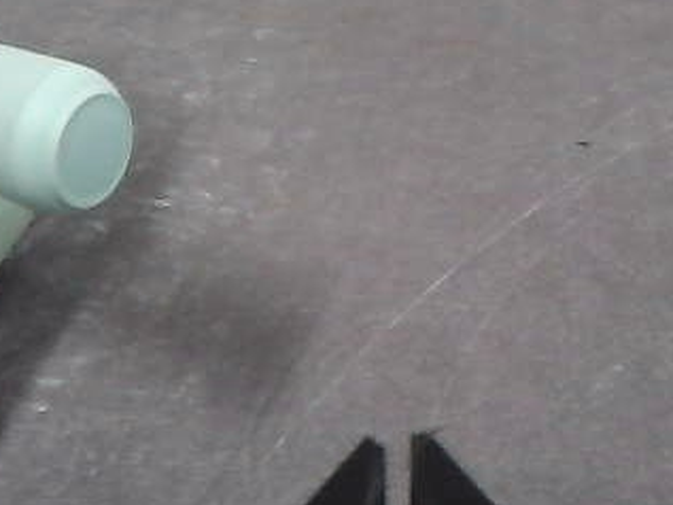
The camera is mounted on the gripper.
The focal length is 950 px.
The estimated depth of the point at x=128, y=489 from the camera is 0.264 metres.
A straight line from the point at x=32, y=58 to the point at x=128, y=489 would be 0.122 metres long.
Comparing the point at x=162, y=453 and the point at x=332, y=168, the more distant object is the point at x=332, y=168.
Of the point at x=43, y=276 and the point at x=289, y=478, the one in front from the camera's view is the point at x=289, y=478.
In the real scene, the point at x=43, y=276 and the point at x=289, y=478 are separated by 0.125 metres, point to point.
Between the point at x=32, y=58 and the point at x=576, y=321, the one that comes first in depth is the point at x=32, y=58.
